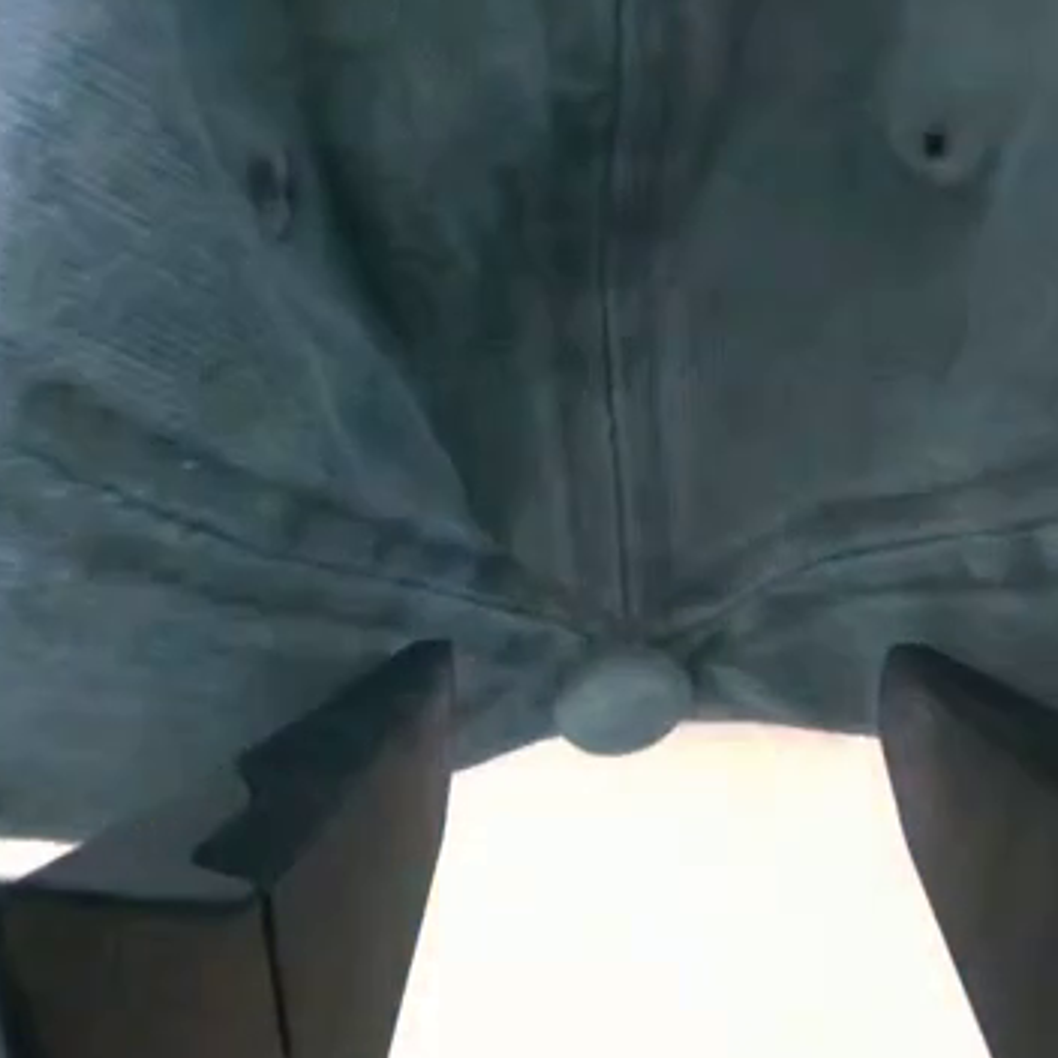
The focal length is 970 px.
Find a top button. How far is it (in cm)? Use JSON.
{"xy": [626, 701], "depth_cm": 11.8}
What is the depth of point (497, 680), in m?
0.116
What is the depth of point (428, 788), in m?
0.090
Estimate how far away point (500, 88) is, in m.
0.102
